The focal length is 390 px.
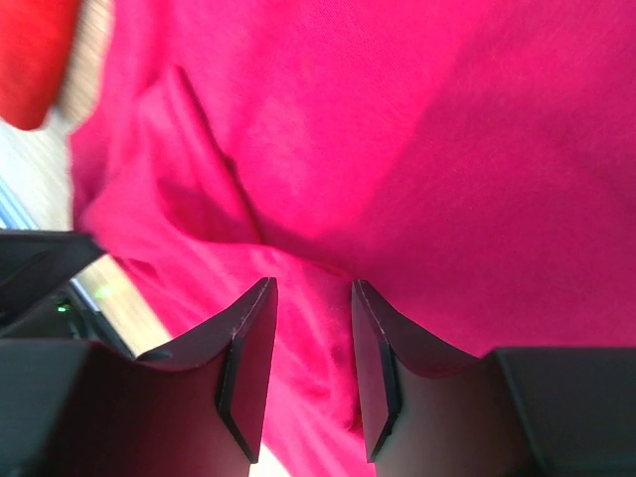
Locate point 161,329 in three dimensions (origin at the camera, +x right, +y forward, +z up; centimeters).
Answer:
(-11.9, 29.3, -6.9)

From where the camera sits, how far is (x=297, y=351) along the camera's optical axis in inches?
7.01

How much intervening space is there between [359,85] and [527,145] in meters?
0.055

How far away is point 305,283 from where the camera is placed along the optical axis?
158mm

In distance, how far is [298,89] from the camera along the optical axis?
14.2 cm

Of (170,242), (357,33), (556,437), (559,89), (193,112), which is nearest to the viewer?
(556,437)

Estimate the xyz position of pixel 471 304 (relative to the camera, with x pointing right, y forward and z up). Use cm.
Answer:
(5.0, 12.8, -2.2)

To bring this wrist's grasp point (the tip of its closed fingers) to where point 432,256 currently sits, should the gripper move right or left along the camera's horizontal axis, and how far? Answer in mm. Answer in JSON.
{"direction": "right", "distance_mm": 41}

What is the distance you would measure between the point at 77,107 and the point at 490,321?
0.279 metres

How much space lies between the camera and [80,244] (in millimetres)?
259

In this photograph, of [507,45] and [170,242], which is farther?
[170,242]

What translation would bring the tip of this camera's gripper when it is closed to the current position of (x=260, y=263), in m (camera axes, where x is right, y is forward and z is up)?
(-0.023, 0.024, 0.006)

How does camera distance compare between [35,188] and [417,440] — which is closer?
[417,440]

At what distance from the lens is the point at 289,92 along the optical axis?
5.68 inches

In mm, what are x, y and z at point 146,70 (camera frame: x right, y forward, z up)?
(-82, 183, 80)

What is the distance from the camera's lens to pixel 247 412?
0.288 feet

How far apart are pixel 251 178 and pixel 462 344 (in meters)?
0.108

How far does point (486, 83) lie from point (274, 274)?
109mm

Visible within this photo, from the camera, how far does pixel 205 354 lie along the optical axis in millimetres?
72

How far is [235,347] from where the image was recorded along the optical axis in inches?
3.10

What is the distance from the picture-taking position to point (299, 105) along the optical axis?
14.4 cm

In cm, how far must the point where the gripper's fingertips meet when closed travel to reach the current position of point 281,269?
2.1

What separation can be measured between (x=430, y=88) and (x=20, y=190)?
1.480 ft

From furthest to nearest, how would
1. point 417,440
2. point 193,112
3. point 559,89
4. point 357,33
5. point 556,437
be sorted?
1. point 193,112
2. point 357,33
3. point 559,89
4. point 417,440
5. point 556,437

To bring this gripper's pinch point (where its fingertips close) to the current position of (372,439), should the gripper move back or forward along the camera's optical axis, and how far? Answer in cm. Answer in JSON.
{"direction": "back", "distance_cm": 6.3}

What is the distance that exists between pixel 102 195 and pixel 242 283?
0.129 m

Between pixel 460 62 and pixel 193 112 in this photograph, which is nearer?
pixel 460 62
